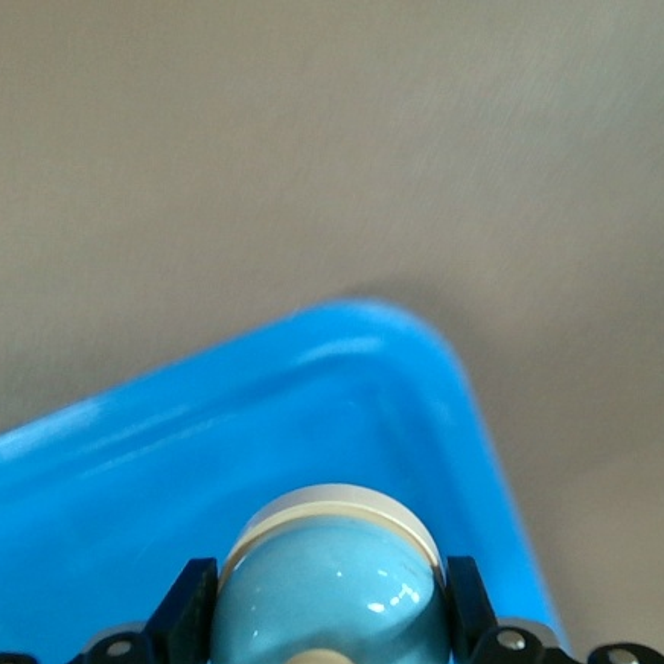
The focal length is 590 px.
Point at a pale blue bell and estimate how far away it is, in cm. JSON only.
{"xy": [331, 608], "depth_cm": 12.7}
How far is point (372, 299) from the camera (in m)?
0.199
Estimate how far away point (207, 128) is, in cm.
18.6
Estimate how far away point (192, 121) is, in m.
0.186
